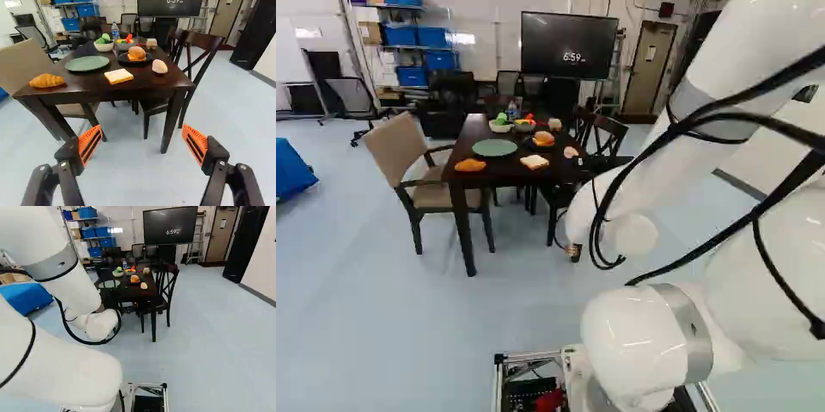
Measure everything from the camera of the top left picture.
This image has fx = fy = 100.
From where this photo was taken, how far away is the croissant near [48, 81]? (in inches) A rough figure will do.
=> 17 in
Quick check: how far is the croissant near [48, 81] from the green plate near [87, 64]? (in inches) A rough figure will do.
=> 11 in
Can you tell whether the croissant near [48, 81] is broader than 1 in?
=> yep
